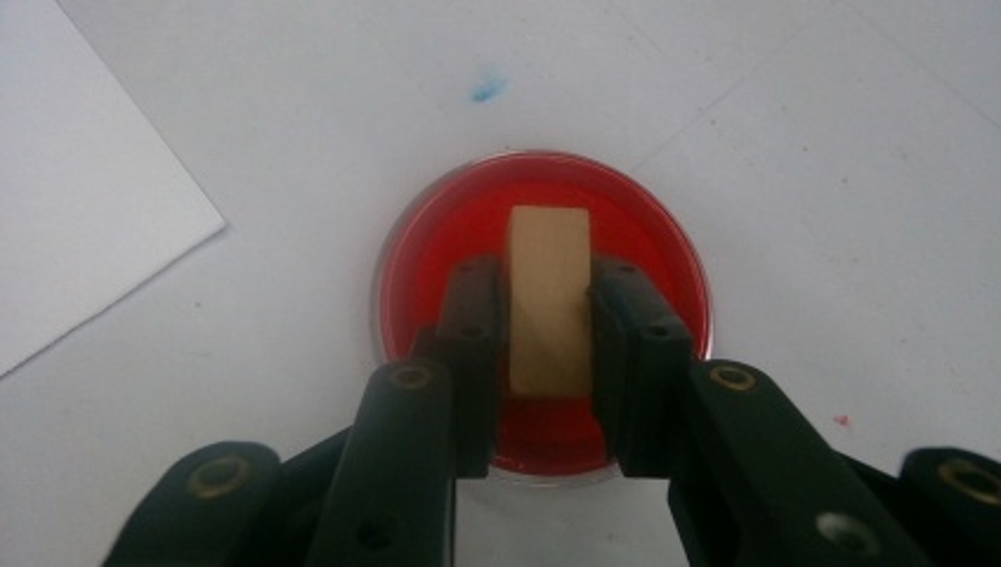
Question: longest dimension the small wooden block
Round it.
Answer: 3 cm

